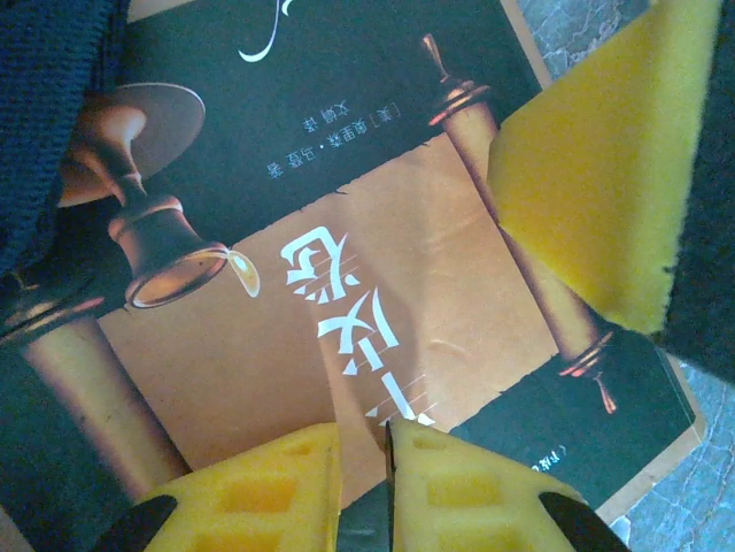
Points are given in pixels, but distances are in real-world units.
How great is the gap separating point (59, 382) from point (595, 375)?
0.117 meters

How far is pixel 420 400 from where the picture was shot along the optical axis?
0.319ft

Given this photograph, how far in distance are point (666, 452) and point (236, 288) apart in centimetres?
12.2

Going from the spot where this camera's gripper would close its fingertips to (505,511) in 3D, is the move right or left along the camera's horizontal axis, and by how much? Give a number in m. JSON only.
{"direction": "right", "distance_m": 0.018}

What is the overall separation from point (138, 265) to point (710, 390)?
0.158 meters

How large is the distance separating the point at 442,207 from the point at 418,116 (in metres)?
0.020

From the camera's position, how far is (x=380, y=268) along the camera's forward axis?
0.307 feet

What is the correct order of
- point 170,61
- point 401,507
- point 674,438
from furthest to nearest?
point 674,438
point 170,61
point 401,507

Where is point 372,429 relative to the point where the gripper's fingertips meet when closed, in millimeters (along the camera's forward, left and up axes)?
(2, -1, 2)

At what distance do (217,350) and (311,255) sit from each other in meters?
0.025

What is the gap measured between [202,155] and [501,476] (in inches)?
2.95

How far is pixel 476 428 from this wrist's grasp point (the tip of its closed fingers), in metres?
0.026

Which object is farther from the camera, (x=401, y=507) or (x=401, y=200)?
(x=401, y=200)

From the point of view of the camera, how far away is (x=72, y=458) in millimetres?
81

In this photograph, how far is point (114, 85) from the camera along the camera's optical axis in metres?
0.079

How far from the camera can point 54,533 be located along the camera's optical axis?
8.2 centimetres

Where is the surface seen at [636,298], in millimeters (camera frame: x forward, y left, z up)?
(47, -29, -2)

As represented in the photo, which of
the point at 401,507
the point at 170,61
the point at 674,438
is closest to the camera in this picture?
the point at 401,507

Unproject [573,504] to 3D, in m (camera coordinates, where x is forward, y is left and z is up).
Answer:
(0.060, -0.029, -0.031)

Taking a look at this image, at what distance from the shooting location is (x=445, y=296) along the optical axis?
0.098 meters

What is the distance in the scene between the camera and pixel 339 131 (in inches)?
3.58

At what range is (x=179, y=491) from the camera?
66mm

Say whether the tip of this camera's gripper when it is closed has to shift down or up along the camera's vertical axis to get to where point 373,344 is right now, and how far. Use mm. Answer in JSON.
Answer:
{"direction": "up", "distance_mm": 21}

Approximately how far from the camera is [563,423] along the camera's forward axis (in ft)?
0.358

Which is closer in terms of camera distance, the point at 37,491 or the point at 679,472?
the point at 37,491

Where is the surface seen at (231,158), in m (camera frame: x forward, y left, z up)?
(0.085, 0.025, 0.022)

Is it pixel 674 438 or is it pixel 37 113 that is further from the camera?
pixel 674 438
